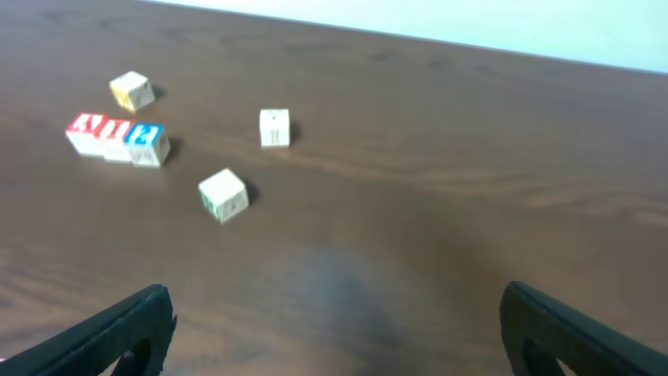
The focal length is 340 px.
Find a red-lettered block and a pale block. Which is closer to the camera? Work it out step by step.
Red-lettered block: pixel (79, 132), depth ≈ 32.2 cm
Pale block: pixel (275, 118), depth ≈ 35.7 cm
Comparison: 32.2 < 35.7
Closer: red-lettered block
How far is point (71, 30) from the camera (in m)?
0.505
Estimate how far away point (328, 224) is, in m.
0.312
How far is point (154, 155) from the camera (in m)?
0.328
